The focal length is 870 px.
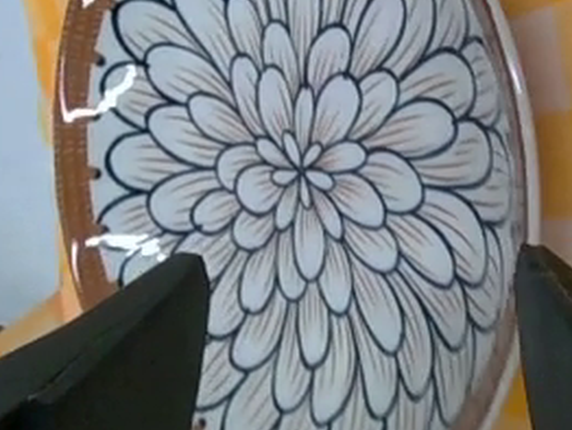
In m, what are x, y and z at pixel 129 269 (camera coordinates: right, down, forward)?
(-0.055, 0.019, 0.322)

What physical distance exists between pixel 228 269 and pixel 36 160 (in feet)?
0.568

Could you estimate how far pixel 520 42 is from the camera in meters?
0.199

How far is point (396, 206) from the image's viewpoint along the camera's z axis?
0.782ft

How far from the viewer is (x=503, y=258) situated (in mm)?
197

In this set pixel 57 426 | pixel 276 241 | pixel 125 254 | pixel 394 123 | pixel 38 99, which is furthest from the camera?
pixel 38 99

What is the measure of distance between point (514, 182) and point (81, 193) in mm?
188

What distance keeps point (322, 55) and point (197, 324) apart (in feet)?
0.425

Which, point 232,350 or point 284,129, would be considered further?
point 232,350

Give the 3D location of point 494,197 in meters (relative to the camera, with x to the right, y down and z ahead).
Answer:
(0.050, -0.004, 0.204)

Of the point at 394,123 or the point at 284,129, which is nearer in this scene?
the point at 394,123

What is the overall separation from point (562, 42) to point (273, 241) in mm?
122

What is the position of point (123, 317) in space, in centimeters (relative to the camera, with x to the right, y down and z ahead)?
(-2.0, 1.3, 11.4)

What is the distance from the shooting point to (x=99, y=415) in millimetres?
99

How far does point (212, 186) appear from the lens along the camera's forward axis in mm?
304

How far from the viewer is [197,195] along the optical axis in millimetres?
310

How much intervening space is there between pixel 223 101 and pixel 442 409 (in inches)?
5.09

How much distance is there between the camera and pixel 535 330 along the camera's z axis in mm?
125

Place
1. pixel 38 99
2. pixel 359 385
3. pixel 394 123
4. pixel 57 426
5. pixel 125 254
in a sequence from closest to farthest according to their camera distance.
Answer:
pixel 57 426
pixel 394 123
pixel 359 385
pixel 125 254
pixel 38 99

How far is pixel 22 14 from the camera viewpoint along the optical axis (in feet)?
1.410

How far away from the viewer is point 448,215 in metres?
0.224

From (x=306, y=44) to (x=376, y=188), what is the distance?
0.164 ft

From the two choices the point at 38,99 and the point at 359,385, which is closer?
the point at 359,385
